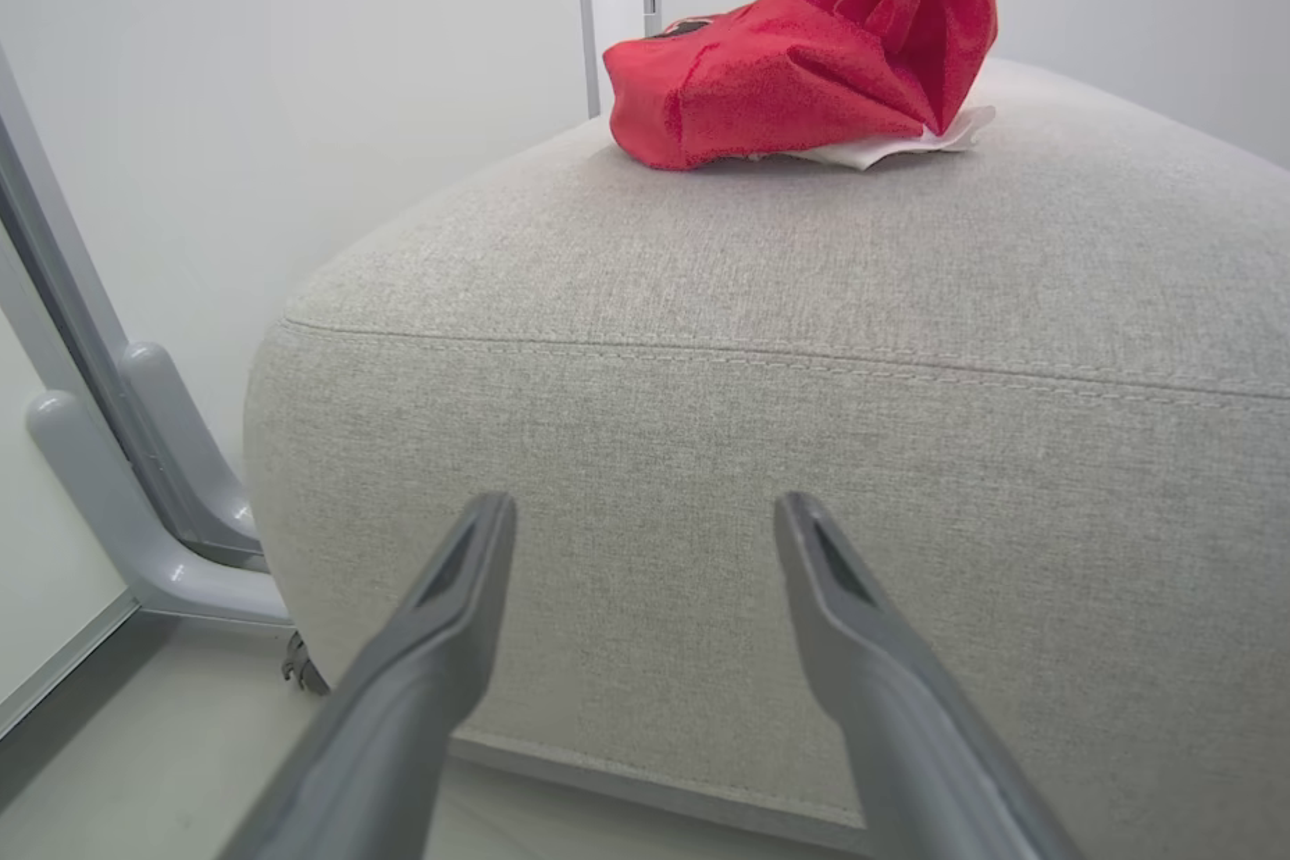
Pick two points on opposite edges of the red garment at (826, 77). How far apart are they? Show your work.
True span ≈ 17.6 cm
Edges: (609, 77), (977, 77)
Apparent span = 977 - 609 = 368 px
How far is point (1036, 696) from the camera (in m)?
0.233
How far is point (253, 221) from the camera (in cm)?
59.7
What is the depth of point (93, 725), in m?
0.503
